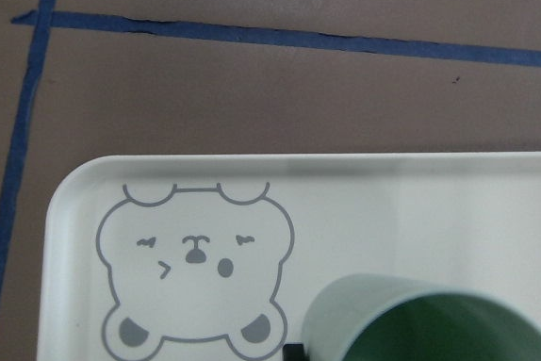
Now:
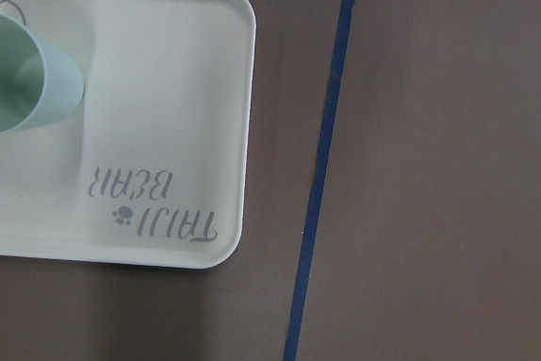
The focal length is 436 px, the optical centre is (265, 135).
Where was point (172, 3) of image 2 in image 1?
[498, 182]
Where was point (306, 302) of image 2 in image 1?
out of view
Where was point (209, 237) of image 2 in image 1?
out of view
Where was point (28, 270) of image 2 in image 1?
out of view
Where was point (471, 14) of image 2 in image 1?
out of view
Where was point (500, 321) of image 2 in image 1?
out of view
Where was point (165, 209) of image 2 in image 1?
out of view
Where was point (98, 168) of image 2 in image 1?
out of view
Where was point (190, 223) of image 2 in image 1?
out of view
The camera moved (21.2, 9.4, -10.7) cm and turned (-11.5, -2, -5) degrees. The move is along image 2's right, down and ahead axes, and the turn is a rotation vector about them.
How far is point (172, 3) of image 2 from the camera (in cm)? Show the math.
In image 1: (498, 182)
Lens distortion: small
With the camera's turn undone = (498, 182) rotated by (11.5, 2, 5) degrees = (515, 115)
Disparity in x = 515 − 172 = 343 px
Pixels from centre = 515 − 265 = 250 px
Depth = (focal length × move right − pixels from centre × move ahead) / disparity = (436 × 21.2 − 250 × (-10.7)) / 343 = (9243.2 − (-2675)) / 343 = 11918.2 / 343 = 34.7 cm
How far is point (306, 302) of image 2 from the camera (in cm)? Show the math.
In image 1: out of view, so can't triangulate
Depth by eye ≈ 35.4 cm
